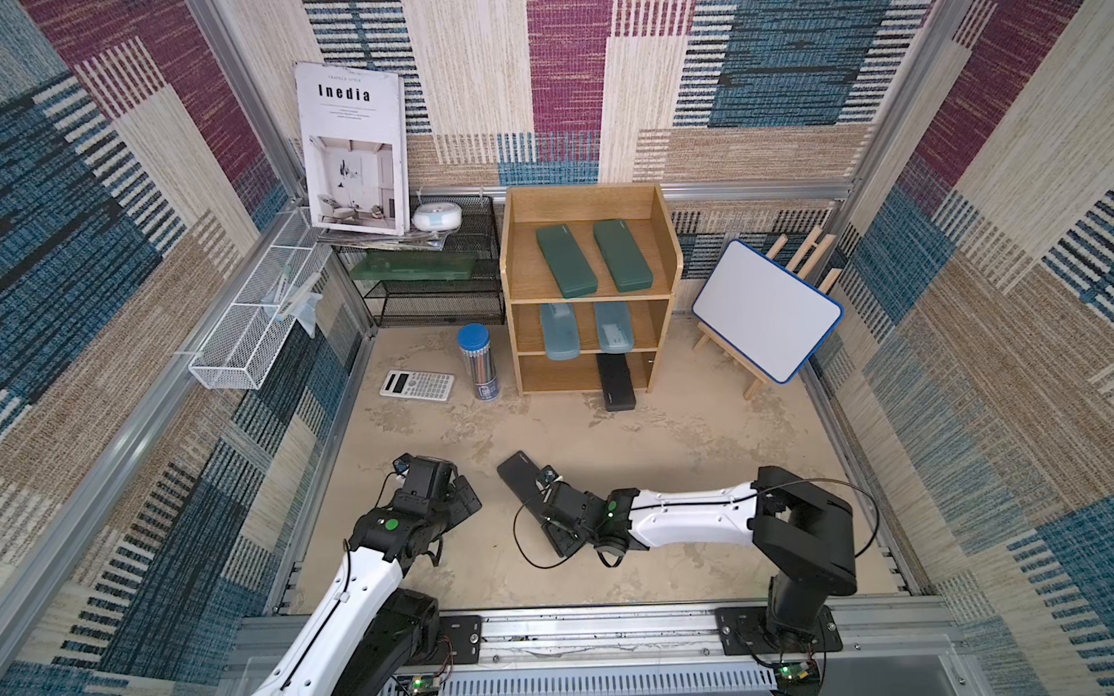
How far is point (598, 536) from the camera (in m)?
0.638
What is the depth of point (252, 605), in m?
0.798
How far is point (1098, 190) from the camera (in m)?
0.537
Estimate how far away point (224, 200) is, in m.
0.749
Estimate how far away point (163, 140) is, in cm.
63.6
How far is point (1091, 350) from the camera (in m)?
0.551
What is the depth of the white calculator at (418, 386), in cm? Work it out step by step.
Edge pixels: (382, 383), (455, 388)
Physical size ≈ 18.1 cm
Apparent size = √((455 − 382)² + (388 − 383)²) = 73 px
Focal length ≈ 440 px
Distance from the camera = focal length × physical size ÷ apparent size = 440 × 18.1 ÷ 73 = 109.1 cm
